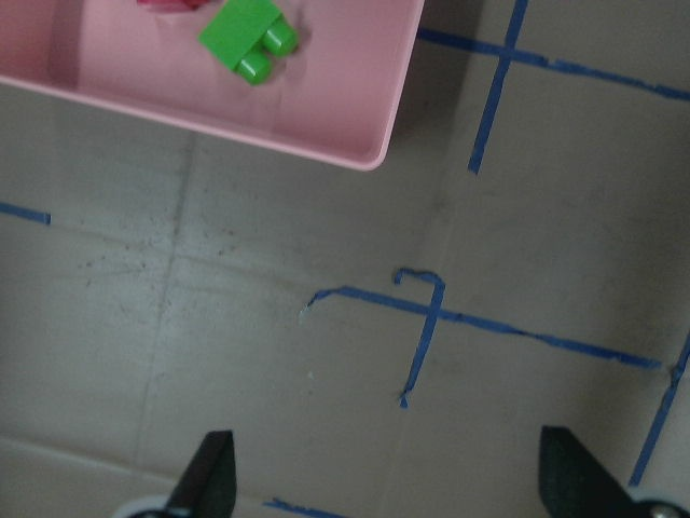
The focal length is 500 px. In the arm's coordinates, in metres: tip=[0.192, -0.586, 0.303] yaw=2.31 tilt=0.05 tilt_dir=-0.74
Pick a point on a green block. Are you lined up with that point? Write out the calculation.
Green block: at (243, 32)
Spot straight below the gripper: (376, 282)
Error right in the picture ≈ -0.103 m
Error up in the picture ≈ 0.210 m
Picture right, in the arm's axes = (cos(yaw), sin(yaw)) = (cos(2.31), sin(2.31)) = (-0.674, 0.739)
Picture up, in the arm's axes = (-sin(yaw), cos(yaw)) = (-0.739, -0.674)
Move = error right * picture right + error up * picture up = -0.103 * (-0.674, 0.739) + 0.210 * (-0.739, -0.674) = (-0.086, -0.218) m
New position = tip + move = (0.192, -0.586) + (-0.086, -0.218) = (0.106, -0.804) m
Length of the move = sqrt((-0.086)^2 + (-0.218)^2) = 0.234 m
Lined up (within 0.02 m)? 0.234 >= 0.02, so no
